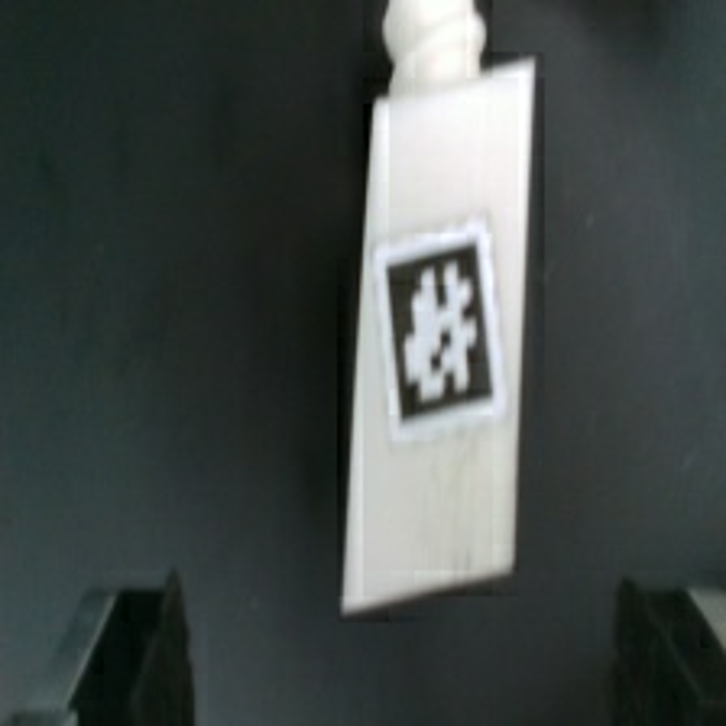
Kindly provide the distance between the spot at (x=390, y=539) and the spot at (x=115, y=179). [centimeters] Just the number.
10.0

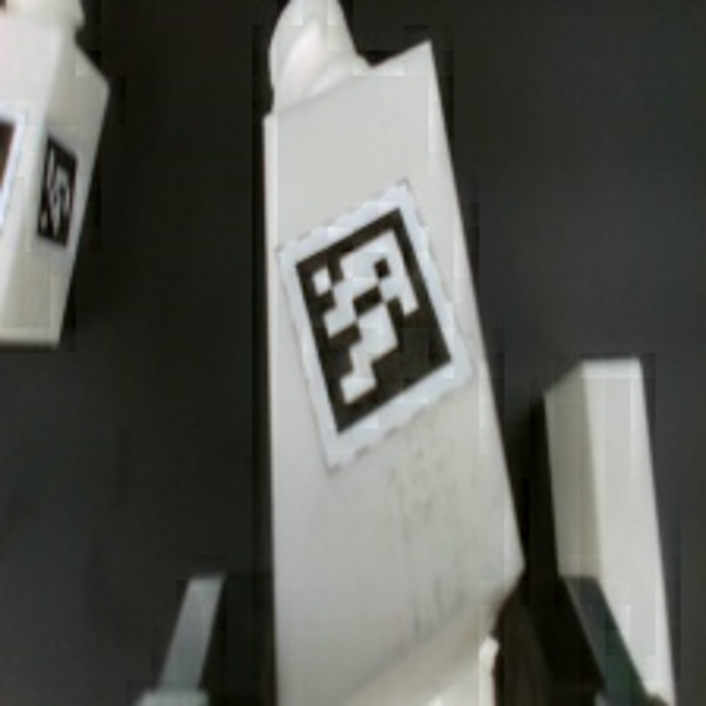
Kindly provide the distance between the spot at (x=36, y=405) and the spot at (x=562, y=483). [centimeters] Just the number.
19.1

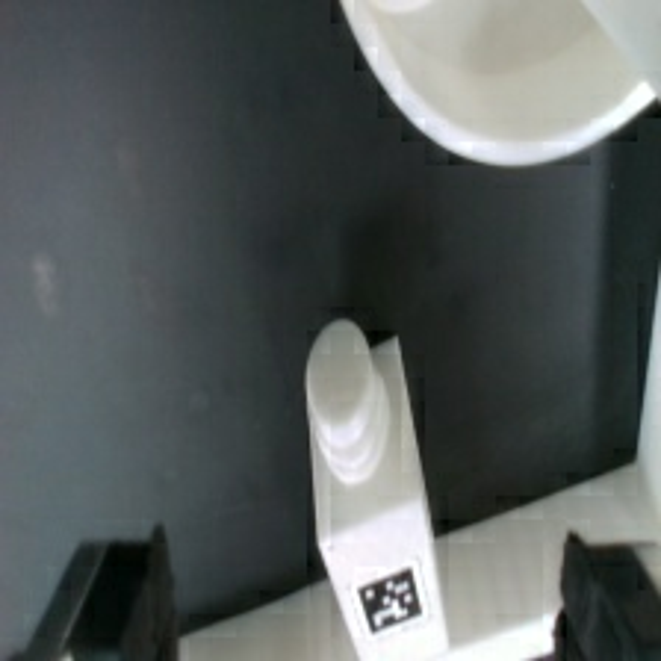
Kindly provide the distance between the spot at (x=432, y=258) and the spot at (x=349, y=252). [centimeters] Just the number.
2.8

